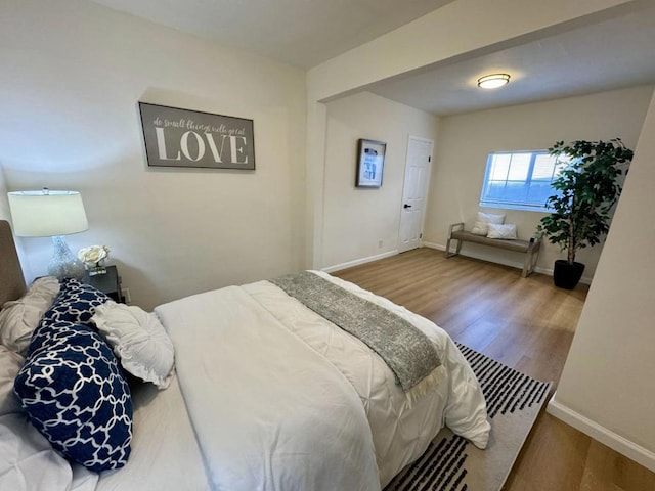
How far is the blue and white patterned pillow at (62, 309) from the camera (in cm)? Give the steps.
Endpoints: (72, 278), (29, 356)
True size ≈ 34.4 cm
Size in the image = sqrt((72 - 29)^2 + (356 - 278)^2) = 89 px
Focal length ≈ 260 px
Distance = focal length * true size / size in the image = 260 * 34.4 / 89 = 100.5 cm
